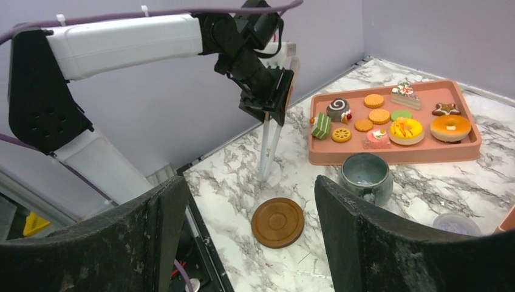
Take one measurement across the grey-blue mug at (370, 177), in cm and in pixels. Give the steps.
Physical size ≈ 9.2 cm
Edges: (344, 163), (392, 189)
Size in the image = √((392 - 344)² + (189 - 163)²) = 55 px
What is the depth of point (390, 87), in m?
0.676
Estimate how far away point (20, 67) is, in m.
0.268
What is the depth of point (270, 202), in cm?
57.0
